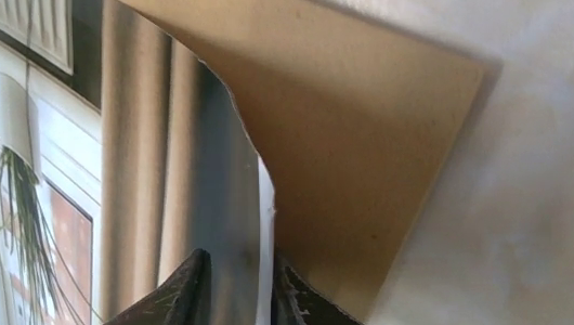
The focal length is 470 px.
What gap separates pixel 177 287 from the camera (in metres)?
0.10

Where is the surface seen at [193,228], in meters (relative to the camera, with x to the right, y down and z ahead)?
(-0.033, 0.023, 0.163)

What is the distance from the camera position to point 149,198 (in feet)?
0.58

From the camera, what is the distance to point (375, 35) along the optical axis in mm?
111

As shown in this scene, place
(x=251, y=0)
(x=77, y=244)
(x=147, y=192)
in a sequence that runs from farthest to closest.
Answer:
(x=77, y=244) → (x=147, y=192) → (x=251, y=0)

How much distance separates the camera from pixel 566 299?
0.332 feet

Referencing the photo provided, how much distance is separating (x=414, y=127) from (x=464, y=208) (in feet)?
0.07

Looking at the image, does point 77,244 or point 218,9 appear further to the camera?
point 77,244

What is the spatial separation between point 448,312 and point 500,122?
0.162 ft

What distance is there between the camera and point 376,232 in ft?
0.41

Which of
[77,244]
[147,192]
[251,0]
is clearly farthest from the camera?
[77,244]

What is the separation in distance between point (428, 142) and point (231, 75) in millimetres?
60

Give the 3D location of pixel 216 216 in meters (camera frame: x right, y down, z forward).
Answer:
(-0.023, 0.018, 0.152)

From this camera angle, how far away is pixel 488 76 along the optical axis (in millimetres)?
100

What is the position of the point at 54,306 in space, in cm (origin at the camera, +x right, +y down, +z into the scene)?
(-14.9, 9.2, 28.3)

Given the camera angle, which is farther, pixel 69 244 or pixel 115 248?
pixel 69 244

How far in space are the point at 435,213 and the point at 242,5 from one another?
75 millimetres

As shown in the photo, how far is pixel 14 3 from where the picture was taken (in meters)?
0.21

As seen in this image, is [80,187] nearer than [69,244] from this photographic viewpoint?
Yes

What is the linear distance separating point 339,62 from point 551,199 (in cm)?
5.6

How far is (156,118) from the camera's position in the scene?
0.16 metres

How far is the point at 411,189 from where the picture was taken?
116 millimetres
